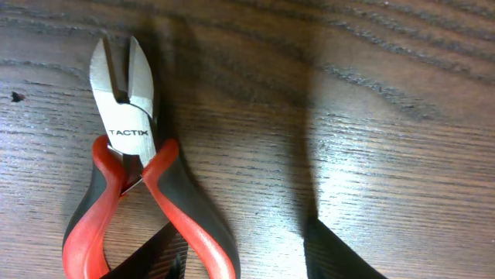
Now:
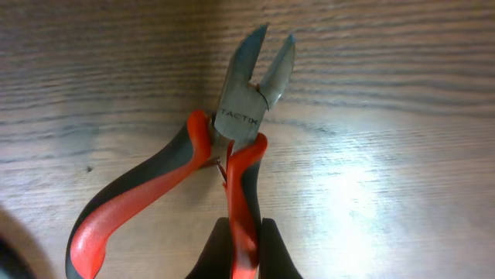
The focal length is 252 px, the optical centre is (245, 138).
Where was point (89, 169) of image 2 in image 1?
[15, 97]
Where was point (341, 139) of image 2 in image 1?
[431, 129]
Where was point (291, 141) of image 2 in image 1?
[361, 117]
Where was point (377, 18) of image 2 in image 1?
out of view
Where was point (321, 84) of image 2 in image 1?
[444, 32]
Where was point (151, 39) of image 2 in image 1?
out of view
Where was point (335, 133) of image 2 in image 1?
[427, 118]
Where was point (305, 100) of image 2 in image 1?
[409, 54]
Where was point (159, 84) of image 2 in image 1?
out of view
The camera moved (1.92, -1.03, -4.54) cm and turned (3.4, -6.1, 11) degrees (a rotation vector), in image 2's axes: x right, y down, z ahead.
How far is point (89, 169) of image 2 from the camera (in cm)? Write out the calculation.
Match in image 1: (15, 97)
Lens distortion: small
With the camera's turn undone = (15, 97) rotated by (-3.4, 6.1, -11) degrees = (59, 153)
Disparity in x = 59 - 89 = -30 px
Pixels from centre = 59 - 245 = -186 px
Depth = (focal length · move right - pixels from centre · move ahead) / disparity = (252 · 1.92 - (-186) · (-4.54)) / (-30) = (483.84 - 844.44) / (-30) = -360.6 / (-30) = 12.0 cm
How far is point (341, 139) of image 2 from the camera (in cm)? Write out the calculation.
Match in image 1: (431, 129)
Lens distortion: small
With the camera's turn undone = (431, 129) rotated by (-3.4, 6.1, -11) degrees = (471, 103)
Disparity in x = 471 - 341 = 130 px
Pixels from centre = 471 - 245 = 226 px
Depth = (focal length · move right - pixels from centre · move ahead) / disparity = (252 · 1.92 - 226 · (-4.54)) / 130 = (483.84 - (-1026.04)) / 130 = 1509.88 / 130 = 11.6 cm
